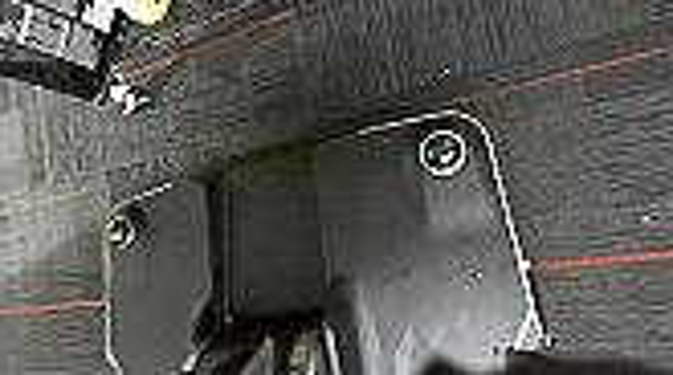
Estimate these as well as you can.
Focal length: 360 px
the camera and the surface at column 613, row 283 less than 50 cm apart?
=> No.
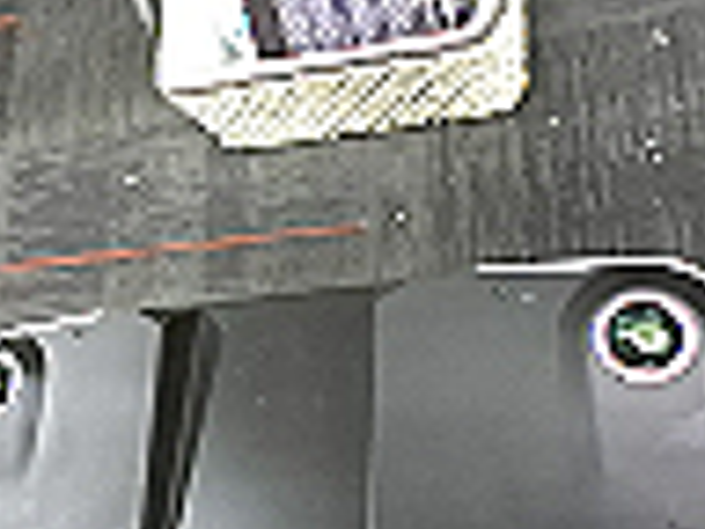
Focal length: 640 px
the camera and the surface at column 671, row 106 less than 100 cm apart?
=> Yes.
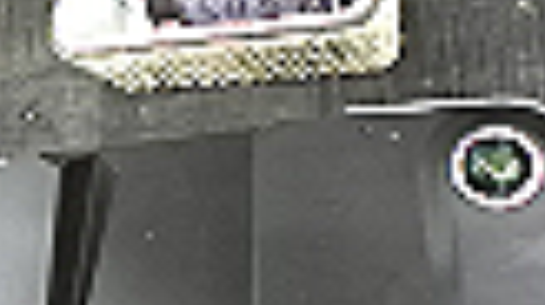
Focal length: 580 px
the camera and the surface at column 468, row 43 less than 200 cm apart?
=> Yes.
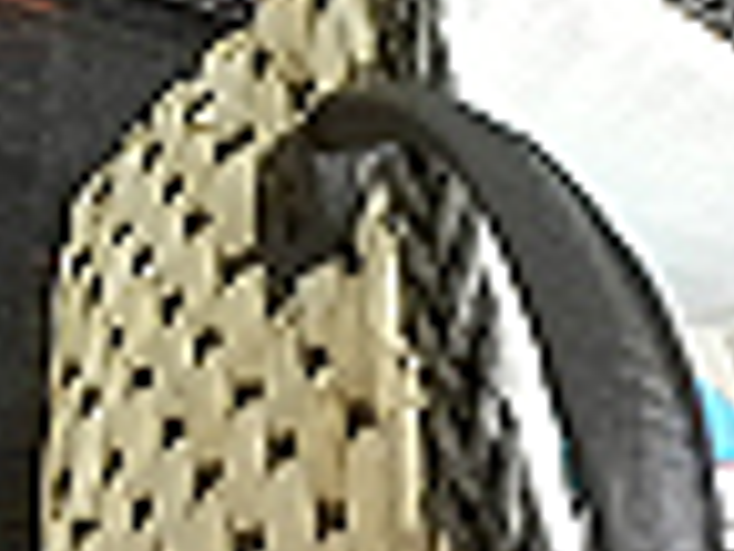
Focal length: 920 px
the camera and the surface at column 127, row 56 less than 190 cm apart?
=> Yes.
